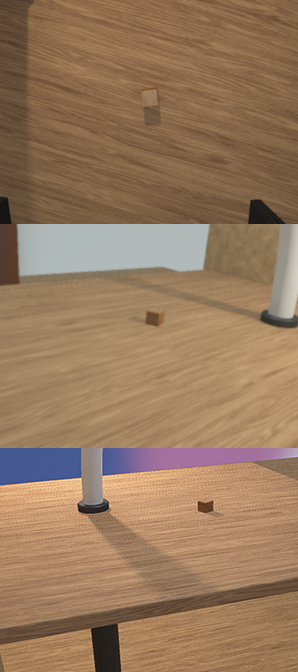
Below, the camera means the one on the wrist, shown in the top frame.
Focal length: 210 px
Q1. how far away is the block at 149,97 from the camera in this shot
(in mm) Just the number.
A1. 379

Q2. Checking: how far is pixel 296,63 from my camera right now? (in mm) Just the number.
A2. 382

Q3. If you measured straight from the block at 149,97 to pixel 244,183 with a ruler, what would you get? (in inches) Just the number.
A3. 10.5

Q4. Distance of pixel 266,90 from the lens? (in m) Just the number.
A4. 0.395

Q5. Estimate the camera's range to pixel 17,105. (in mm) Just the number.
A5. 426

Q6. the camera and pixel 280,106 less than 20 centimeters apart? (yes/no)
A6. No

